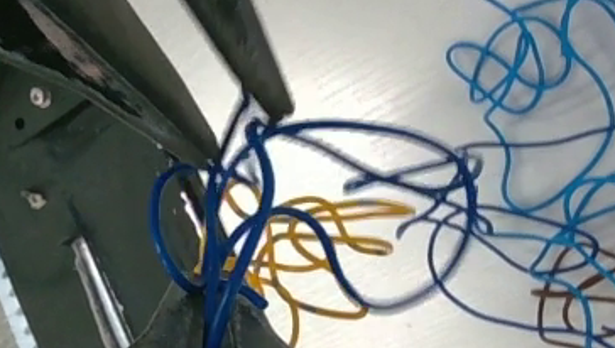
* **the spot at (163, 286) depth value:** 348 millimetres
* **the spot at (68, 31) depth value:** 97 millimetres
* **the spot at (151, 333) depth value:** 102 millimetres
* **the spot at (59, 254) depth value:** 364 millimetres
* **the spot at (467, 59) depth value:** 310 millimetres
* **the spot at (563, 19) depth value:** 294 millimetres
